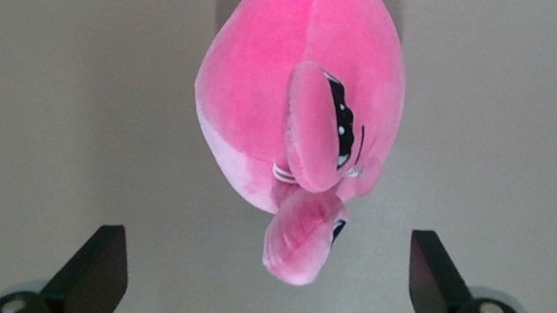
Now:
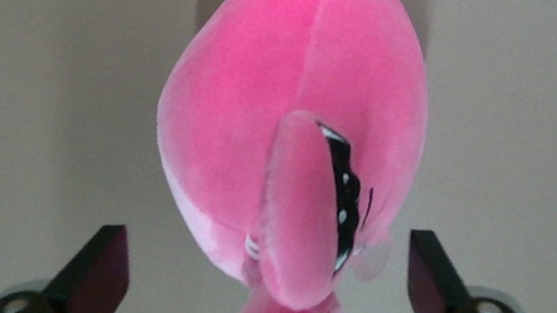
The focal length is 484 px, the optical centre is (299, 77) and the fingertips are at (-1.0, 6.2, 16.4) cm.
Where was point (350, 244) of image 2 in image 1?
[349, 153]
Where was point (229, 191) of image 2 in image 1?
[258, 132]
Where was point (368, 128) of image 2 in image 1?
[357, 80]
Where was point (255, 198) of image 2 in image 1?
[279, 131]
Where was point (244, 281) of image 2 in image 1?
[272, 205]
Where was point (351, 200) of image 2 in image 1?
[347, 122]
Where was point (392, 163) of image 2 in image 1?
[377, 108]
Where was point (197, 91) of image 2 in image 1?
[228, 64]
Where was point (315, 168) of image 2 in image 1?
[320, 92]
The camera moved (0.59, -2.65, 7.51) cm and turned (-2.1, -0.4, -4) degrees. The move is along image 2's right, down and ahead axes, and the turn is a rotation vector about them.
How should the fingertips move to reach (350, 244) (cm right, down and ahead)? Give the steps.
In image 1: (349, 153)
Lens distortion: small
With the camera's turn undone = (349, 153) rotated by (2.1, 0.4, 4) degrees = (347, 138)
Parallax in y = 138 − 244 = -106 px
Pixels from centre = 138 − 77 = 61 px
Depth = (focal length × move down − pixels from centre × move ahead) / parallax = (484 × (-2.65) − 61 × 7.51) / (-106) = (-1282.6 − 458.11) / (-106) = -1740.71 / (-106) = 16.4 cm
Right of the camera = (x − centre x) × depth / focal length = (350 − 299) × 16.4 / 484 = 1.7 cm
Down from the camera = (y − centre y) × depth / focal length = (244 − 77) × 16.4 / 484 = 5.7 cm
From the fingertips = (right, down, depth) − fingertips = (1.7, 5.7, 16.4) − (-1.0, 6.2, 16.4) = (2.7, -0.5, 0.0) cm
If I closed now, would that point be between the fingertips? maybe
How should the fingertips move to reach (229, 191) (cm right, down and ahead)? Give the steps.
In image 1: (258, 132)
Lens distortion: small
With the camera's turn undone = (258, 132) rotated by (2.1, 0.4, 4) degrees = (258, 111)
Parallax in y = 111 − 191 = -80 px
Pixels from centre = 111 − 77 = 34 px
Depth = (focal length × move down − pixels from centre × move ahead) / parallax = (484 × (-2.65) − 34 × 7.51) / (-80) = (-1282.6 − 255.34) / (-80) = -1537.94 / (-80) = 19.2 cm
Right of the camera = (x − centre x) × depth / focal length = (229 − 299) × 19.2 / 484 = -2.8 cm
Down from the camera = (y − centre y) × depth / focal length = (191 − 77) × 19.2 / 484 = 4.5 cm
From the fingertips = (right, down, depth) − fingertips = (-2.8, 4.5, 19.2) − (-1.0, 6.2, 16.4) = (-1.8, -1.7, 2.8) cm
If I closed now, would that point be between the fingertips? no
